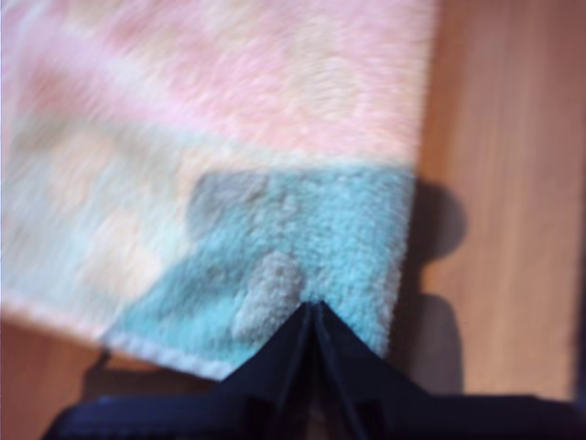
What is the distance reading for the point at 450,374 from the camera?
0.401 feet

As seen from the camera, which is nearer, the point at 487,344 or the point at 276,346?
the point at 276,346

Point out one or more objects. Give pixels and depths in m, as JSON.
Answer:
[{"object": "smooth wood-grain tabletop", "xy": [514, 183], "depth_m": 0.126}]

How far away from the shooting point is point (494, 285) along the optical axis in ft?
0.40

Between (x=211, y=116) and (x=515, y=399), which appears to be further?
(x=211, y=116)

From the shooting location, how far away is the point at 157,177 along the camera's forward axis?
0.15 metres

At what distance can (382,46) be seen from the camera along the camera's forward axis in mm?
143

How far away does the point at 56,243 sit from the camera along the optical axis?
0.515 feet

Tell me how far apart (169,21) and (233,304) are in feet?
0.37

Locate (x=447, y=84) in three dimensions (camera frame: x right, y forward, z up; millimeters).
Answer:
(49, 137, 46)

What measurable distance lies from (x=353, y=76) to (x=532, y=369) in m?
0.11

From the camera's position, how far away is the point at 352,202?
13.6 centimetres

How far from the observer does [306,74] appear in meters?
0.15

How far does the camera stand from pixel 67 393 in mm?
154

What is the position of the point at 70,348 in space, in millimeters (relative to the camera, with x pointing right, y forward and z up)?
(-86, 157, -47)

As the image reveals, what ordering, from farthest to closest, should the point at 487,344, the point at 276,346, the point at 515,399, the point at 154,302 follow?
the point at 154,302 → the point at 487,344 → the point at 276,346 → the point at 515,399

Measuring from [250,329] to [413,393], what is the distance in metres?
0.07
